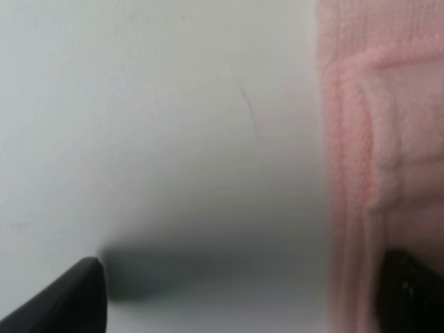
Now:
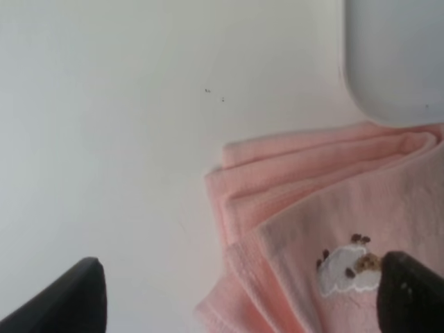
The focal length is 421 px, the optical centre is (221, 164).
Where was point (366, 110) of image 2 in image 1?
out of view
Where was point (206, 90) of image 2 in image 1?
out of view
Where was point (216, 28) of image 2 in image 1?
out of view
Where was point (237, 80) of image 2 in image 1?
out of view
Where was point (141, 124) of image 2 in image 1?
out of view
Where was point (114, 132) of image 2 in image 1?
out of view
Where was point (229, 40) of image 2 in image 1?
out of view
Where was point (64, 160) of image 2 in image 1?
out of view
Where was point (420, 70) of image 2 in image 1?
out of view
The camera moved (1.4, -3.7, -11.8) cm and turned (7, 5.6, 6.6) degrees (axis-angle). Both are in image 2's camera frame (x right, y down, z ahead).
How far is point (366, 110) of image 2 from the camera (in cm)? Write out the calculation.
In image 1: out of view, so can't triangulate
Estimated depth ≈ 20.2 cm
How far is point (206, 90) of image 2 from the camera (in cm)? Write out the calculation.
In image 1: out of view, so can't triangulate
Estimated depth ≈ 18.9 cm
